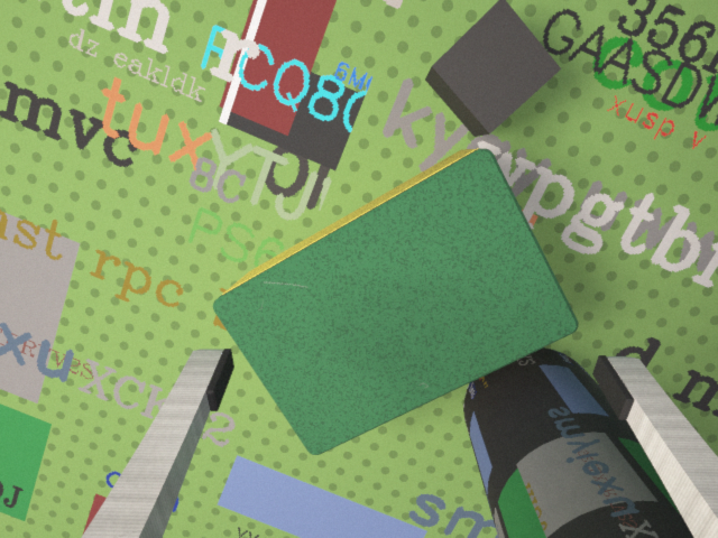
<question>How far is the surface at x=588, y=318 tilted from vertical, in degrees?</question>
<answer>90</answer>
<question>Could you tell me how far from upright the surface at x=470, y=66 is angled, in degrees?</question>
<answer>90</answer>
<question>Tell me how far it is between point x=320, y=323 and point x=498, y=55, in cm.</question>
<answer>10</answer>
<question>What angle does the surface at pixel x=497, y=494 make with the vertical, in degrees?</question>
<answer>0</answer>
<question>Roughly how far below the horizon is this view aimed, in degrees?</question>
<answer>76</answer>
